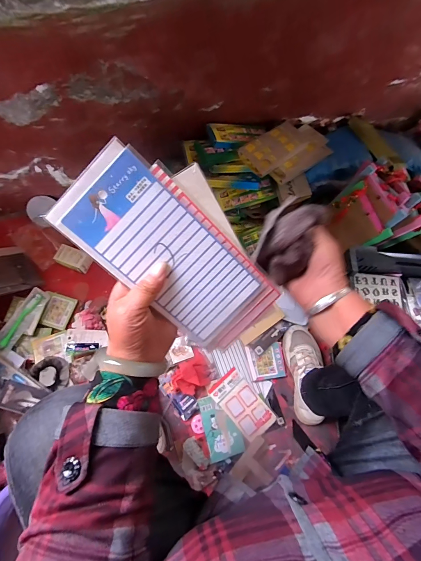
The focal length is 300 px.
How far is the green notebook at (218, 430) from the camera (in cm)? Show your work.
Endpoints: (209, 396), (223, 461)
Real size ≈ 16.3 cm
Size in the image = √((223 − 209)² + (461 − 396)²) = 66 px
Distance = focal length × real size / size in the image = 300 × 16.3 / 66 = 74.1 cm
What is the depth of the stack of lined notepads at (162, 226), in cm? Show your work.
Endpoints: (81, 174), (255, 321)
Real size ≈ 23.0 cm
Size in the image = √((255 − 81)² + (321 − 174)²) = 228 px
Distance = focal length × real size / size in the image = 300 × 23.0 / 228 = 30.3 cm
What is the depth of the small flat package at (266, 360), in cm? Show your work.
Endpoints: (275, 342), (282, 377)
Real size ≈ 9.6 cm
Size in the image = √((282 − 275)² + (377 − 342)²) = 36 px
Distance = focal length × real size / size in the image = 300 × 9.6 / 36 = 80.0 cm
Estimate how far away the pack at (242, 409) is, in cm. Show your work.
Endpoints: (220, 377), (266, 431)
Real size ≈ 17.9 cm
Size in the image = √((266 − 220)² + (431 − 377)²) = 71 px
Distance = focal length × real size / size in the image = 300 × 17.9 / 71 = 75.6 cm
